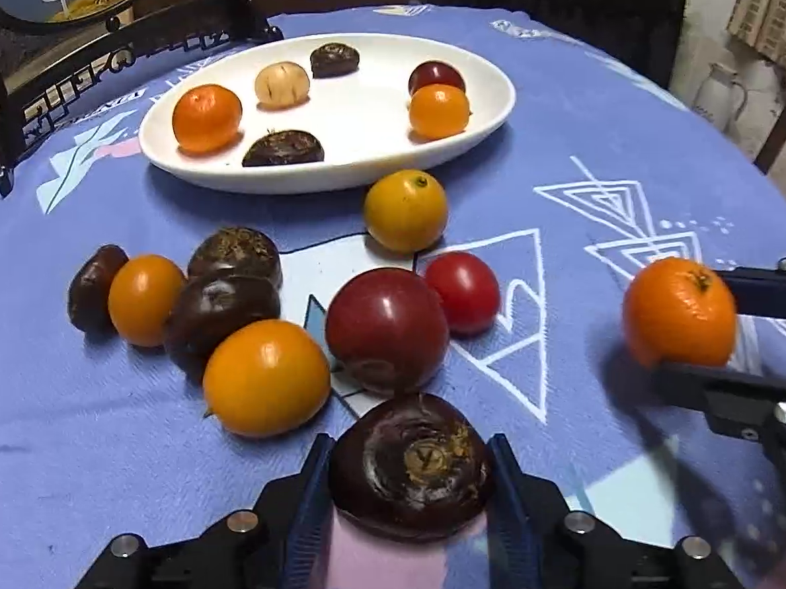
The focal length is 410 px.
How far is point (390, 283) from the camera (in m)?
0.121
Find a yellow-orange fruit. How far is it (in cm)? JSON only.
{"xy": [406, 211], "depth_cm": 15.6}
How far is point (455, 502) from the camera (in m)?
0.100
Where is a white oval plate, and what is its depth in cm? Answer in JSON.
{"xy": [481, 129], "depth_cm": 18.3}
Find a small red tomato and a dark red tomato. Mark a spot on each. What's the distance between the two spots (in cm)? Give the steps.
Small red tomato: at (463, 292), depth ≈ 14.1 cm
Dark red tomato: at (386, 330), depth ≈ 11.7 cm
Gap across the image ≈ 2.9 cm
Depth gap = 14.1 - 11.7 = 2.4 cm
Distance = √(gap across the image² + depth gap²) = √(2.9² + 2.4²) = 3.8 cm
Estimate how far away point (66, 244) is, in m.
0.186
